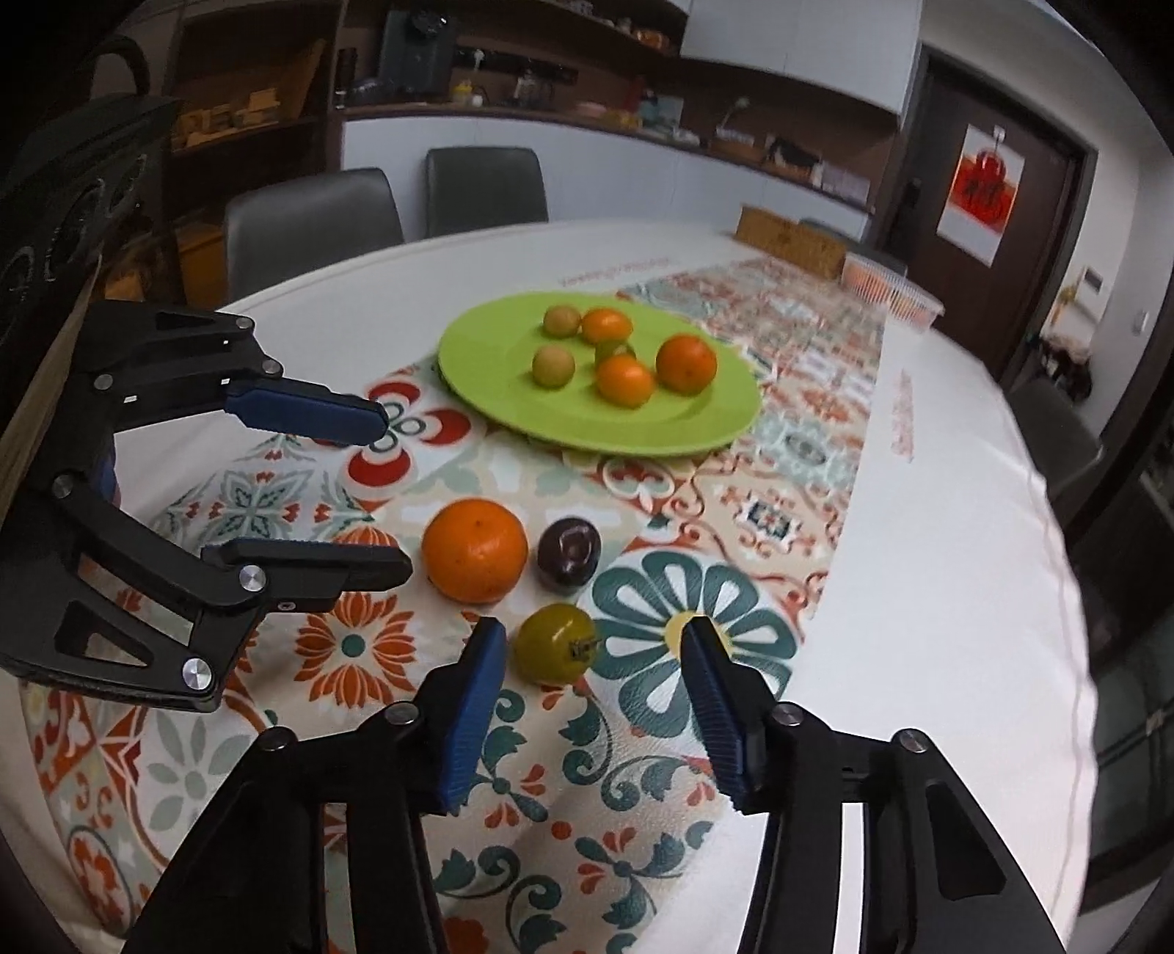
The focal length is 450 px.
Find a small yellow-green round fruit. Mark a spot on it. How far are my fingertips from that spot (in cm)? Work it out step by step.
Where the fingertips would meet: at (597, 630), depth ~ 12.9 cm
Small yellow-green round fruit: at (556, 643), depth ~ 14.3 cm
Ahead = object depth - fingertip depth = 14.3 - 12.9 = 1.4 cm
Right of the fingertips ~ -1.3 cm
Down from the fingertips ~ 0.9 cm
Straight-line distance = sqrt(ahead**2 + right**2 + down**2) = sqrt(1.4**2 + (-1.3)**2 + 0.9**2) = 2.1 cm
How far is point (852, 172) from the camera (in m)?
1.37
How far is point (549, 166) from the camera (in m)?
1.12
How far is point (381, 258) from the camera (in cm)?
45.5
